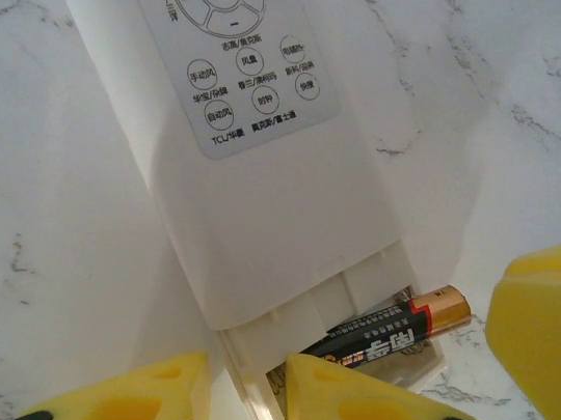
Would it be a mistake to describe the white remote control at x=266, y=207 as being to the right of the batteries at x=380, y=336 in this photo? -> Yes
Told to pick the object farther left in the photo, which should the robot choose: the white remote control at x=266, y=207 or the batteries at x=380, y=336? -> The white remote control
